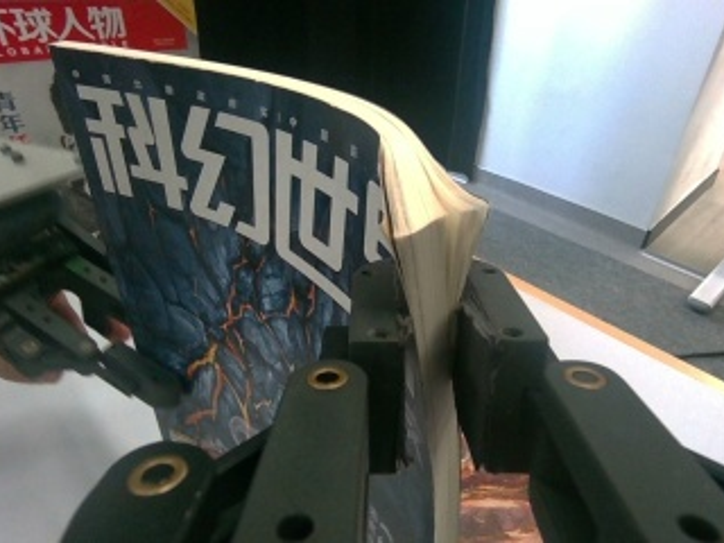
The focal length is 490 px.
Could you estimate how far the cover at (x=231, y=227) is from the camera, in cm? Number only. 17.4
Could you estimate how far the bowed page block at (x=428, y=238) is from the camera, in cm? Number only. 8.4
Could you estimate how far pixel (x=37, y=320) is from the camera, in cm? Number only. 23.6
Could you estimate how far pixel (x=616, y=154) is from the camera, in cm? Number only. 167.2
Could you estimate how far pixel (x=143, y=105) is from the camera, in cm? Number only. 17.0
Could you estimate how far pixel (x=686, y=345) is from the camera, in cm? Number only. 136.0
